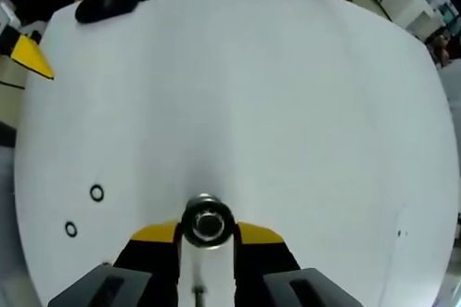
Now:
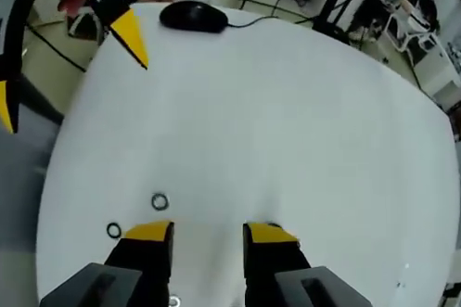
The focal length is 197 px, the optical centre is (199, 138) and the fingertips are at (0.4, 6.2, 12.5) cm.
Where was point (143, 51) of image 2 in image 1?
[46, 66]
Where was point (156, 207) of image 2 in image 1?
[95, 199]
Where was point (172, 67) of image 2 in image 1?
[93, 61]
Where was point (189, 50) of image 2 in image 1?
[106, 39]
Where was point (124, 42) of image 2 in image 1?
[26, 65]
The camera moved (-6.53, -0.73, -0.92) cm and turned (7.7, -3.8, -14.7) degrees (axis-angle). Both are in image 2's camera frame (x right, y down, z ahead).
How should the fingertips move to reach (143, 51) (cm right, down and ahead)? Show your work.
Same point in image 1: (46, 66)
Lens distortion: too large to triangulate
Estimated depth: about 14.0 cm
Right of the camera: about -4.4 cm
Down from the camera: about -6.9 cm
Offset = (right, down, depth) - fingertips = (-4.4, -6.9, 14.0) - (0.4, 6.2, 12.5) = (-4.8, -13.1, 1.5) cm
Between the fingers? no
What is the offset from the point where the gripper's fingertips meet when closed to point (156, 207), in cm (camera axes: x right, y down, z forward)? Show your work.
Same point in image 1: (95, 199)
Lens distortion: too large to triangulate
Estimated depth: about 18.7 cm
Right of the camera: about -4.4 cm
Down from the camera: about 6.9 cm
Offset = (right, down, depth) - fingertips = (-4.4, 6.9, 18.7) - (0.4, 6.2, 12.5) = (-4.8, 0.7, 6.2) cm
Between the fingers? no
